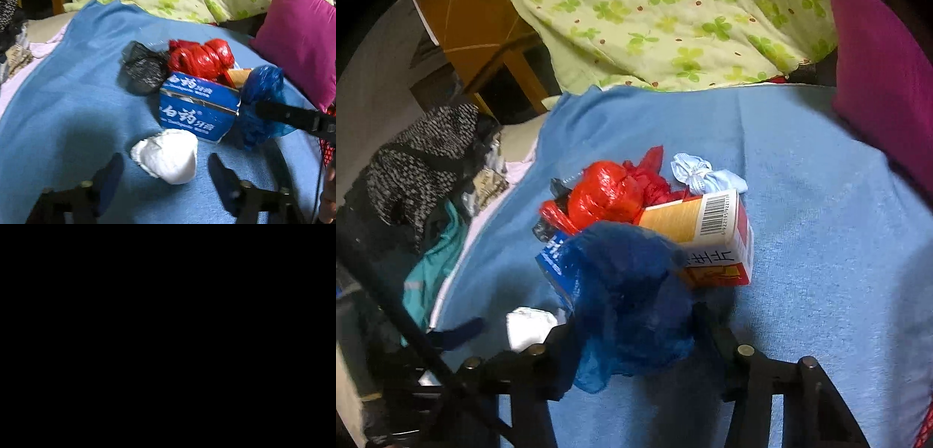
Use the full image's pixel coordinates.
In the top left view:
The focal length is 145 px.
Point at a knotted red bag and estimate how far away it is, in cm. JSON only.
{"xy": [202, 56], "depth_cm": 17.0}
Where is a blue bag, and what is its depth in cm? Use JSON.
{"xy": [263, 88], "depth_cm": 11.4}
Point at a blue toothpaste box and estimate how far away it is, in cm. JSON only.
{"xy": [198, 108], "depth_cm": 15.4}
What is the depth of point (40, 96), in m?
0.20
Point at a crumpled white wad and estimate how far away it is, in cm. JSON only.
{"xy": [168, 156], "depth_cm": 12.7}
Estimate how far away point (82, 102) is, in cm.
19.9
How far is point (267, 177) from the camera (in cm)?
14.6
